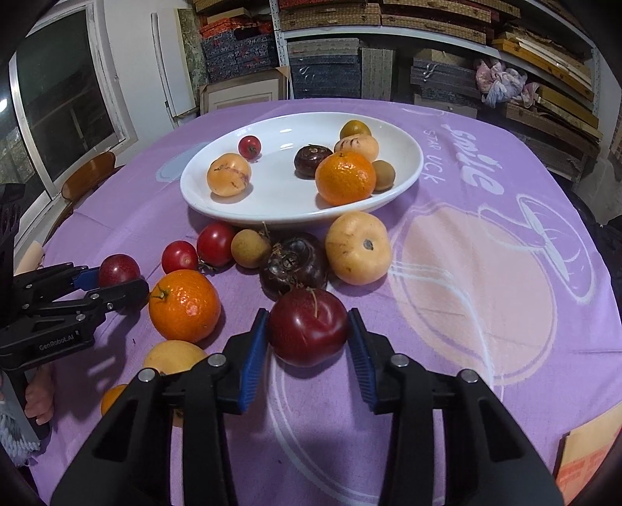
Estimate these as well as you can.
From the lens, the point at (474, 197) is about 20.5 centimetres away.
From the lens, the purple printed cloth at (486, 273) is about 14.4 centimetres away.
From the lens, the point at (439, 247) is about 16.6 centimetres away.
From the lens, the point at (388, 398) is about 6.2 centimetres away.
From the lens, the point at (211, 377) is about 6.7 centimetres away.
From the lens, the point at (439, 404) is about 6.1 centimetres away.
